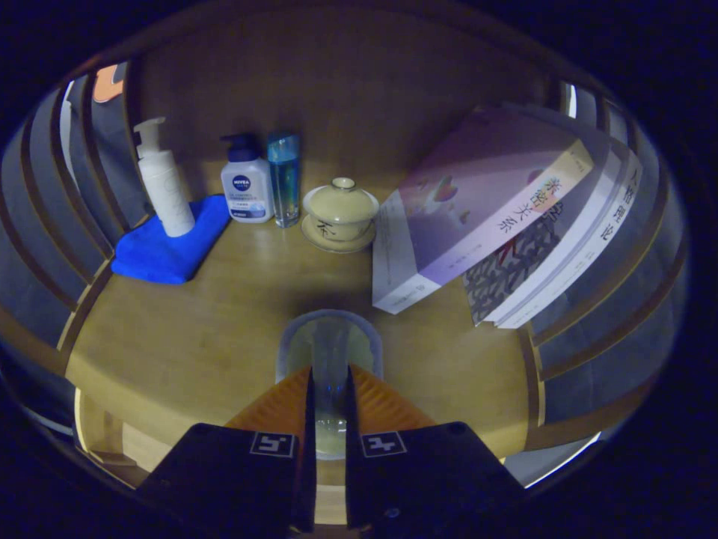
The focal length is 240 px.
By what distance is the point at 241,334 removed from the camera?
18.3cm

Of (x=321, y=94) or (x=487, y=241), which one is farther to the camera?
(x=321, y=94)

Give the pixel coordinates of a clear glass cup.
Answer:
(330,345)

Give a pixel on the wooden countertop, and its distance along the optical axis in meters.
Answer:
[207, 329], 0.179 meters

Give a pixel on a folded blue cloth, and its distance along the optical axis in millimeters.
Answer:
(170, 242), 216 millimeters

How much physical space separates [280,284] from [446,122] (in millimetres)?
261

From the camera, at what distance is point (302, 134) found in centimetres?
21.8

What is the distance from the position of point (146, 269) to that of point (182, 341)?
0.117 meters

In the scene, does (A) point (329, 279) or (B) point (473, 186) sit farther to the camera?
(A) point (329, 279)

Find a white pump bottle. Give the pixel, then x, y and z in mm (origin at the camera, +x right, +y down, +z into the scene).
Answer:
(165,183), at (-215, -115, 188)

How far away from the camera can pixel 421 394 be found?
16.9cm

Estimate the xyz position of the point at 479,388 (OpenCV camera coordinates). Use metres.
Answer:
(0.117, 0.124, 0.177)

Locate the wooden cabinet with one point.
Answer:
[107,434]

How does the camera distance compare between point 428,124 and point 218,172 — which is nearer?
point 428,124

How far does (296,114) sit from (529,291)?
299 millimetres

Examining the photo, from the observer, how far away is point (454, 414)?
0.158m

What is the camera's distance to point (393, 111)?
0.191 metres

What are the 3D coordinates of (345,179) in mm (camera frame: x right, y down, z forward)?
(-12, -106, 232)

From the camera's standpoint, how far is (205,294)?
0.666 ft

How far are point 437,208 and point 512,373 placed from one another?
0.202 meters

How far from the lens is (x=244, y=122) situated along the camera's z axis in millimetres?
199

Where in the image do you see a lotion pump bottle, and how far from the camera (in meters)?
[247,183], 0.234 meters

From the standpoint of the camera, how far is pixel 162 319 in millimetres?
172
